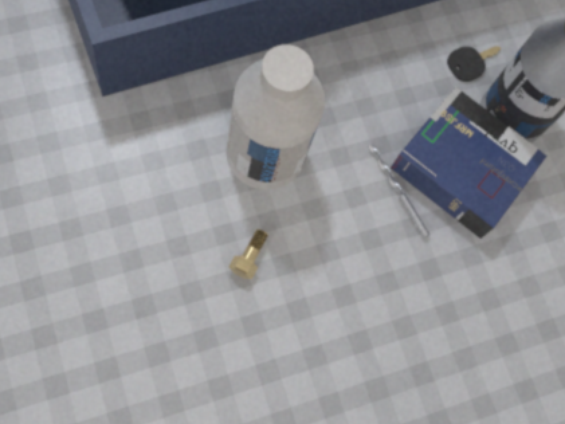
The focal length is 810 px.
How far is the point at 314,14 from me, looking through this camera? Tell me briefly.
=> Close to 0.585 m.
is the box @ 469,163 further away than 1 m from cam
Yes or no?
=> No.
Give an estimate of the distance between the point at 478,317 and the bolt @ 248,256. Tell me briefly.
=> Somewhere around 0.166 m.
Estimate the depth separation of the key @ 469,62 relative to the bottle @ 553,69. Tell me briefly.
=> By about 0.110 m.
distance from camera to the bolt @ 248,256? Tell me briefly.
=> 0.545 m from the camera.
What's the length of the vector from the bottle @ 553,69 to the key @ 469,62? Tell me briefly.
=> ~0.116 m
Give me the range from the camera to the point at 482,57. Tell me briefly.
=> 0.628 m, roughly.
In this picture, how far from the camera is the point at 478,317? Tell me briefly.
=> Somewhere near 0.564 m.
